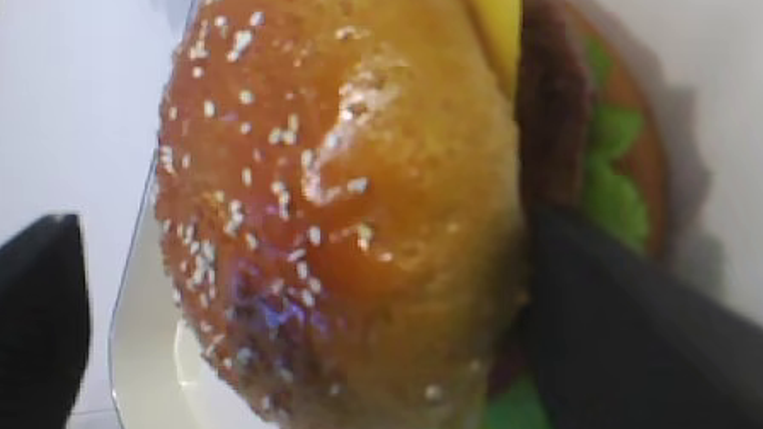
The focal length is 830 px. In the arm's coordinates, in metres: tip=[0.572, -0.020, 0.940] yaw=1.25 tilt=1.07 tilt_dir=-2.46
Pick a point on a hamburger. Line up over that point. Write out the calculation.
Hamburger: pixel (344, 183)
Where the gripper would land: (301, 301)
Gap right in the picture: about 0.012 m
Gap up in the picture: about 0.017 m
Picture right, in the arm's axes = (cos(yaw), sin(yaw)) = (cos(1.25), sin(1.25)) = (0.315, 0.949)
Picture up, in the arm's axes = (-sin(yaw), cos(yaw)) = (-0.949, 0.315)
Move = gap right * picture right + gap up * picture up = 0.012 * (0.315, 0.949) + 0.017 * (-0.949, 0.315) = (-0.012, 0.017) m
Target = tip + move = (0.572, -0.020) + (-0.012, 0.017) = (0.560, -0.003) m
Distance to move = sqrt((-0.012)^2 + 0.017^2) = 0.021 m
Already lined up (within 0.02 m)? 0.021 >= 0.02, so no
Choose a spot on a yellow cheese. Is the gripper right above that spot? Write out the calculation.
Yellow cheese: pixel (493, 2)
Where the gripper would land: (301, 301)
Gap right in the picture: about 0.017 m
Gap up in the picture: about 0.045 m
Picture right, in the arm's axes = (cos(yaw), sin(yaw)) = (cos(1.25), sin(1.25)) = (0.315, 0.949)
Picture up, in the arm's axes = (-sin(yaw), cos(yaw)) = (-0.949, 0.315)
Move = gap right * picture right + gap up * picture up = 0.017 * (0.315, 0.949) + 0.045 * (-0.949, 0.315) = (-0.037, 0.030) m
Target = tip + move = (0.572, -0.020) + (-0.037, 0.030) = (0.535, 0.010) m
Distance to move = sqrt((-0.037)^2 + 0.030^2) = 0.048 m
Lined up (within 0.02 m)? 0.048 >= 0.02, so no
